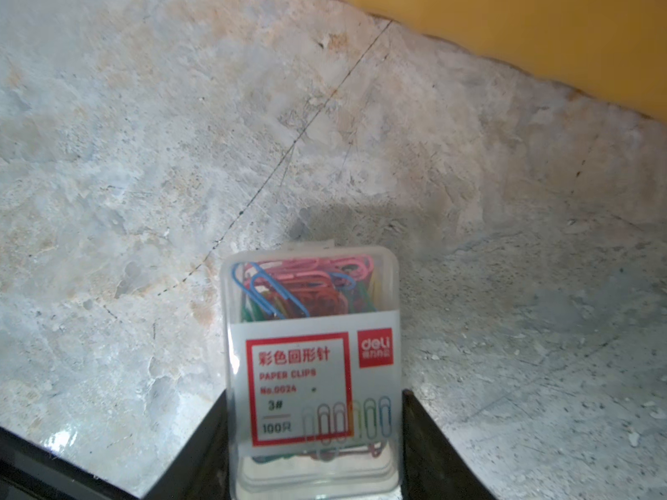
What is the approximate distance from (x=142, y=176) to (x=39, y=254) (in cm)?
6.5

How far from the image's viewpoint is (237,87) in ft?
0.390

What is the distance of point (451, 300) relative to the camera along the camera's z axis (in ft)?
0.407

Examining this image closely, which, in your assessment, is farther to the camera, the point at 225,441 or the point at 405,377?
the point at 405,377

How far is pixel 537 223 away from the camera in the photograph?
0.121 metres

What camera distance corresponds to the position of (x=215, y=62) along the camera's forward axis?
11.8 cm

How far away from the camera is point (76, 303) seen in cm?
12.8

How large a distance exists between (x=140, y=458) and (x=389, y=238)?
155 mm

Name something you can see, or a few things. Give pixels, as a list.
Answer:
- storage box (557, 52)

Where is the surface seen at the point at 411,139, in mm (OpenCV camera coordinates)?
(32, -43, 121)

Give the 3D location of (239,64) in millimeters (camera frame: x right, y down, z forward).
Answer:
(-41, -75, 118)

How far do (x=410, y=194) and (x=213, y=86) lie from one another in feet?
0.316

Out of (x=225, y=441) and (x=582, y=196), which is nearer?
(x=225, y=441)

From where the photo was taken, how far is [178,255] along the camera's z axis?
125 millimetres

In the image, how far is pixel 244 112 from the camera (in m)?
0.120

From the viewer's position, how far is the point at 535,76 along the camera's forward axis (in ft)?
0.383

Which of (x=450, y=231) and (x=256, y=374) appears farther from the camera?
(x=450, y=231)

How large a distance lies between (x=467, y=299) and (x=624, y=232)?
0.064 metres
